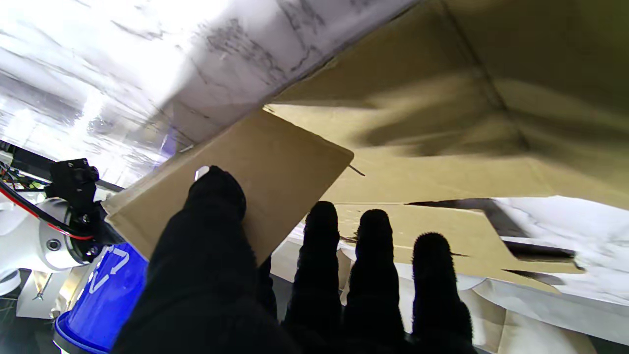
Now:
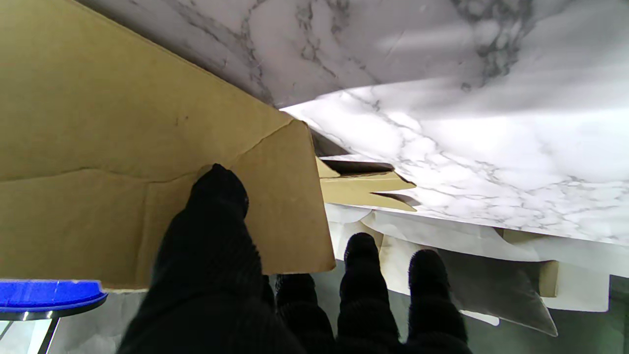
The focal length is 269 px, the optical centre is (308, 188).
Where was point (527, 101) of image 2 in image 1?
out of view
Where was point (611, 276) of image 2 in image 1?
out of view
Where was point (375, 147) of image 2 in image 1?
[581, 226]
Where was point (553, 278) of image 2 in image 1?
out of view
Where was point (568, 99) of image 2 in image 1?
out of view
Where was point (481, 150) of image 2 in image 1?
out of view
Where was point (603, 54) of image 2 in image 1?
out of view
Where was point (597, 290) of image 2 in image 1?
out of view
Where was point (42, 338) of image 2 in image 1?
out of view
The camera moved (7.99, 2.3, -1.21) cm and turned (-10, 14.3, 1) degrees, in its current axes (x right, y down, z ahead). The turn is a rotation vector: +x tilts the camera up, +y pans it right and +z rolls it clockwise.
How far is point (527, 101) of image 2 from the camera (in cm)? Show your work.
Same point in image 1: out of view, so can't triangulate
Depth ≈ 13.7 cm
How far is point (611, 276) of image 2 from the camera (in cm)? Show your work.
Same point in image 1: out of view, so can't triangulate
Depth ≈ 61.1 cm
